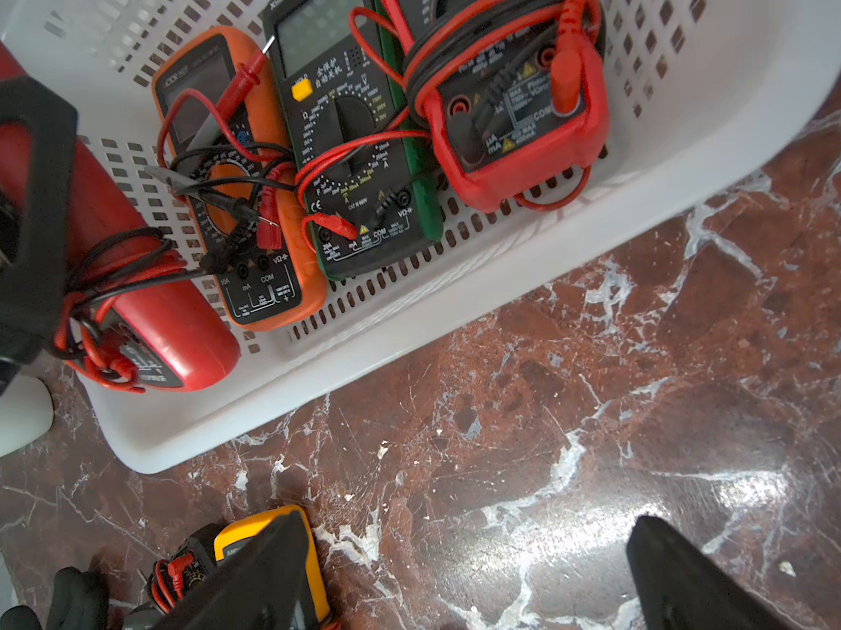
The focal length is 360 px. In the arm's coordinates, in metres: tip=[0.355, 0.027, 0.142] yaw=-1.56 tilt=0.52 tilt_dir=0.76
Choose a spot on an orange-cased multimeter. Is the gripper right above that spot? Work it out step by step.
Orange-cased multimeter: at (270, 283)
Spot straight below the gripper: (548, 393)
Error right in the picture ≈ -0.174 m
Error up in the picture ≈ 0.062 m
Picture right, in the arm's axes = (cos(yaw), sin(yaw)) = (cos(-1.56), sin(-1.56)) = (0.011, -1.000)
Picture up, in the arm's axes = (-sin(yaw), cos(yaw)) = (1.000, 0.011)
Move = error right · picture right + error up · picture up = -0.174 · (0.011, -1.000) + 0.062 · (1.000, 0.011) = (0.060, 0.175) m
New position = tip + move = (0.355, 0.027) + (0.060, 0.175) = (0.415, 0.202) m
Distance to move = √(0.060² + 0.175²) = 0.185 m
Lined up (within 0.02 m)? 0.185 ≥ 0.02, so no
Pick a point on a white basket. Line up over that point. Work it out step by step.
White basket: at (722, 72)
Spot straight below the gripper: (548, 393)
Error right in the picture ≈ 0.060 m
Error up in the picture ≈ 0.115 m
Picture right, in the arm's axes = (cos(yaw), sin(yaw)) = (cos(-1.56), sin(-1.56)) = (0.011, -1.000)
Picture up, in the arm's axes = (-sin(yaw), cos(yaw)) = (1.000, 0.011)
Move = error right · picture right + error up · picture up = 0.060 · (0.011, -1.000) + 0.115 · (1.000, 0.011) = (0.116, -0.059) m
New position = tip + move = (0.355, 0.027) + (0.116, -0.059) = (0.471, -0.032) m
Distance to move = √(0.116² + (-0.059)²) = 0.130 m
Lined up already (within 0.02 m)? 0.130 ≥ 0.02, so no
